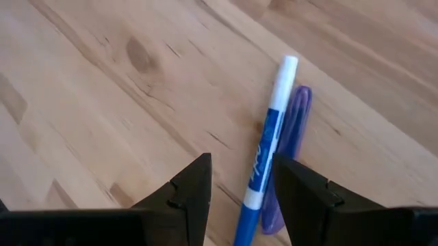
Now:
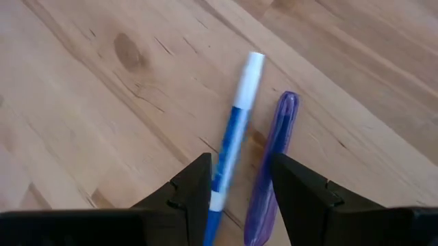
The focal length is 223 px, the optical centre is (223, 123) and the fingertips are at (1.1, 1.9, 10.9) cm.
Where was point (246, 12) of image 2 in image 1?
[245, 14]
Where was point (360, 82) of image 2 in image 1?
[355, 76]
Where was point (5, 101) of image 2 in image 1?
[28, 105]
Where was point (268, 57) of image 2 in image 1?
[267, 55]
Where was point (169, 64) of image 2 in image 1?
[177, 65]
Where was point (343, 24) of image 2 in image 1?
[334, 20]
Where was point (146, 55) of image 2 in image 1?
[155, 57]
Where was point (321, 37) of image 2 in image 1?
[316, 34]
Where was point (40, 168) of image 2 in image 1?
[61, 166]
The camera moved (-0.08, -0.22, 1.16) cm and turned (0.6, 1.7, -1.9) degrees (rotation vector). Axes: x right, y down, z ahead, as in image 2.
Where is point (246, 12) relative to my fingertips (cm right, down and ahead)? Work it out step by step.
Match in image 1: (245, 14)
Lens distortion: small
Without the rotation = (245, 14) rotated by (-0.6, -1.7, 1.9) degrees = (242, 18)
Parallax in y = 18 − 12 = 6 px, too small to triangulate
Depth by eye ≈ 12.0 cm
Right of the camera = (x − centre x) × depth / focal length = (246 − 223) × 12.0 / 223 = 1.2 cm
Down from the camera = (y − centre y) × depth / focal length = (12 − 123) × 12.0 / 223 = -6.0 cm
From the fingertips = (right, down, depth) − fingertips = (1.2, -6.0, 12.0) − (1.1, 1.9, 10.9) = (0.1, -7.9, 1.1) cm
Between the fingers? no
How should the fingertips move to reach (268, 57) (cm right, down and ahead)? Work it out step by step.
Match in image 1: (267, 55)
Lens distortion: small
Without the rotation = (267, 55) rotated by (-0.6, -1.7, 1.9) degrees = (262, 59)
Parallax in x = 262 − 268 = -6 px, too small to triangulate
Depth by eye ≈ 11.9 cm
Right of the camera = (x − centre x) × depth / focal length = (268 − 223) × 11.9 / 223 = 2.4 cm
Down from the camera = (y − centre y) × depth / focal length = (57 − 123) × 11.9 / 223 = -3.5 cm
From the fingertips = (right, down, depth) − fingertips = (2.4, -3.5, 11.9) − (1.1, 1.9, 10.9) = (1.3, -5.4, 1.0) cm
Between the fingers? no
